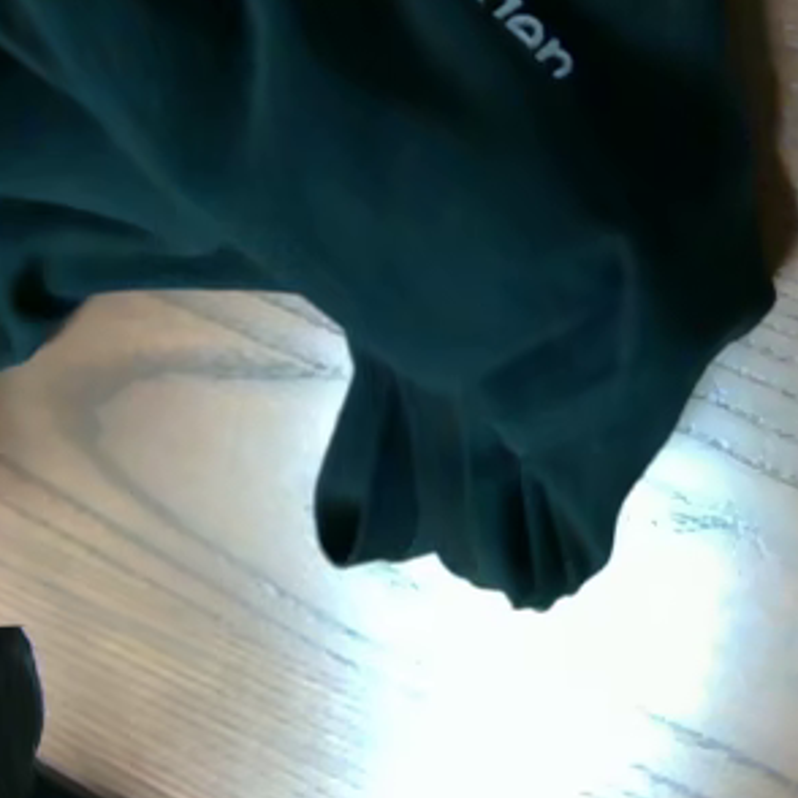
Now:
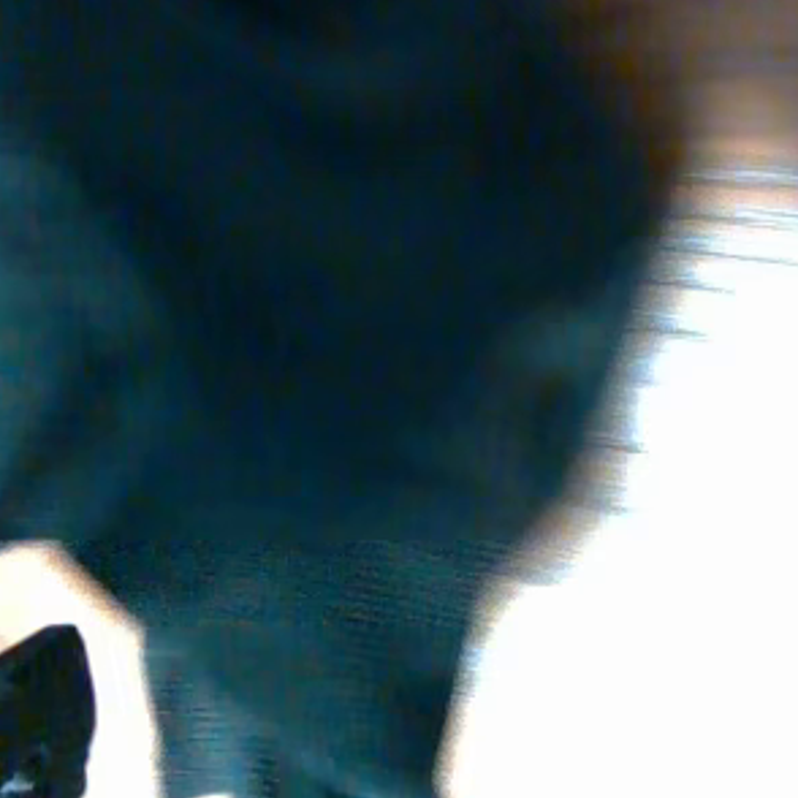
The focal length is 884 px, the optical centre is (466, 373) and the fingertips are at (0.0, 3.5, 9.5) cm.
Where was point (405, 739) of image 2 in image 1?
[603, 490]
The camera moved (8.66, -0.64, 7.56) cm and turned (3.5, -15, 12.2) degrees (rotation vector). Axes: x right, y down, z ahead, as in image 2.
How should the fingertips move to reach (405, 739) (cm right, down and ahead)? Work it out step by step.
Match in image 1: (603, 490)
Lens distortion: small
With the camera's turn undone = (603, 490) rotated by (-3.5, 15, -12.2) degrees = (888, 497)
Parallax in x = 888 − 405 = 483 px
Pixels from centre = 888 − 466 = 422 px
Depth = (focal length × move right − pixels from centre × move ahead) / parallax = (884 × 8.66 − 422 × 7.56) / 483 = (7655.44 − 3190.32) / 483 = 4465.12 / 483 = 9.2 cm
Right of the camera = (x − centre x) × depth / focal length = (405 − 466) × 9.2 / 884 = -0.6 cm
Down from the camera = (y − centre y) × depth / focal length = (739 − 373) × 9.2 / 884 = 3.8 cm
Offset = (right, down, depth) − fingertips = (-0.6, 3.8, 9.2) − (0.0, 3.5, 9.5) = (-0.6, 0.3, -0.3) cm
Between the fingers? yes
